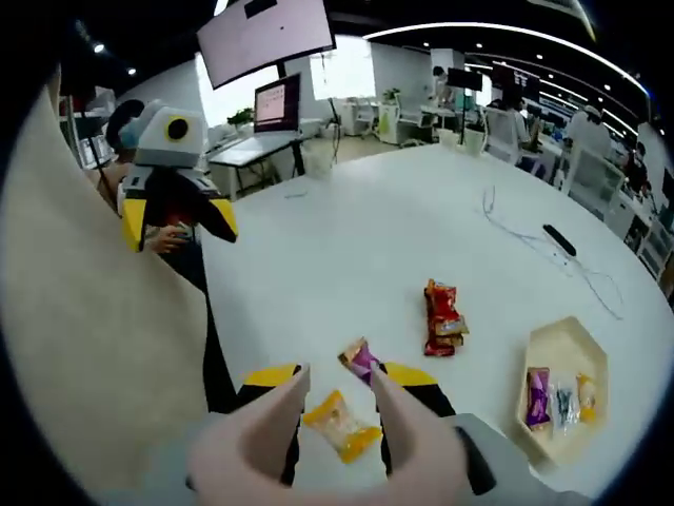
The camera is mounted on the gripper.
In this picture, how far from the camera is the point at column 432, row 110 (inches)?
Somewhere near 107.4 inches.
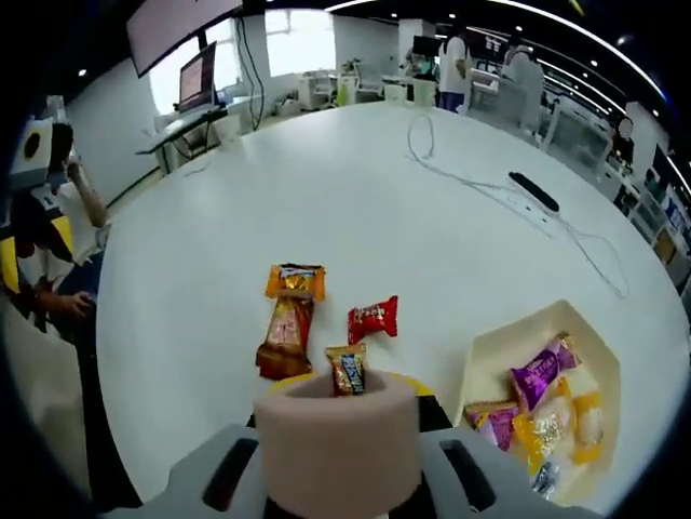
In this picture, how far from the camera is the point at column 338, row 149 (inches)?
Somewhere near 15.2 inches.
